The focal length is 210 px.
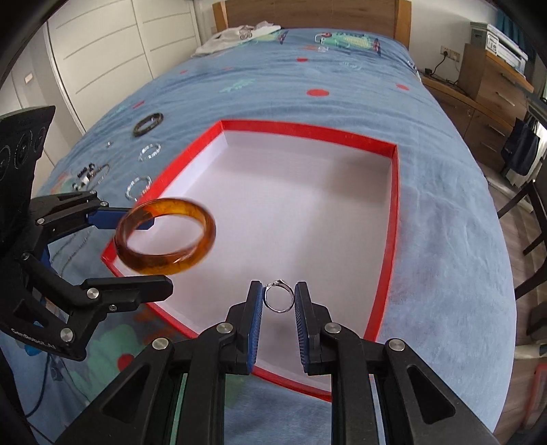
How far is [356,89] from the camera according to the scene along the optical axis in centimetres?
35.8

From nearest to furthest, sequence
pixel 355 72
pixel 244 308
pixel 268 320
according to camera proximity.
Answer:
pixel 244 308 < pixel 268 320 < pixel 355 72

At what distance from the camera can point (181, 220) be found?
7.52 inches

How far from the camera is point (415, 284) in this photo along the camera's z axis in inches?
5.14

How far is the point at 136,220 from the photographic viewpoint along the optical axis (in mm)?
133

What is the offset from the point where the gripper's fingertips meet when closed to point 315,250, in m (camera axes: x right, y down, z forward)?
(0.028, -0.024, 0.030)

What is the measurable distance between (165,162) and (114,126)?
0.393 meters

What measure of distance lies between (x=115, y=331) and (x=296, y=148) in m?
0.262

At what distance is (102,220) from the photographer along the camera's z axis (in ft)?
0.407

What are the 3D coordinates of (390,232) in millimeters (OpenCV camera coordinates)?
(72, 0, 122)

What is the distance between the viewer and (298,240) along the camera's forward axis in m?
0.166

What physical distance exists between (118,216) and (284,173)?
0.531 ft

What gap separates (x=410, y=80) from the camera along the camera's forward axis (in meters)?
0.484

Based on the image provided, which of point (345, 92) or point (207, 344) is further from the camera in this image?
point (345, 92)

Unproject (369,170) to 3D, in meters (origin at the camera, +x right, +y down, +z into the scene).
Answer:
(0.090, -0.062, 0.188)

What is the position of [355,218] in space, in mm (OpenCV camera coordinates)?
(64, -13, 168)

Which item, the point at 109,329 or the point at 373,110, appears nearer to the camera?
the point at 109,329

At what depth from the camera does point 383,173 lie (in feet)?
0.592

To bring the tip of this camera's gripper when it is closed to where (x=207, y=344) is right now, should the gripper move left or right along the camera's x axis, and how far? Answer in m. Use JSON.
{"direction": "left", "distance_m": 0.027}

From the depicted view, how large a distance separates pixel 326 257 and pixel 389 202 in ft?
0.254

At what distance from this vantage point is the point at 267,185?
20.4 centimetres

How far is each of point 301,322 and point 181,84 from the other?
0.749 m

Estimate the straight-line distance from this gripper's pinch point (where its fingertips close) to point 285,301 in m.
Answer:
0.013

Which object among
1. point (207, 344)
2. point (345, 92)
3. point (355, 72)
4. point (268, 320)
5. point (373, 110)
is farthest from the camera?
point (355, 72)

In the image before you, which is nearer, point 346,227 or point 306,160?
point 346,227

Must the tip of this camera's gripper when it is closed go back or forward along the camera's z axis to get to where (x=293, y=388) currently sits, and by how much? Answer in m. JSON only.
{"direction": "back", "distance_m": 0.045}

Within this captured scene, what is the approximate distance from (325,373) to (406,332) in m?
0.086
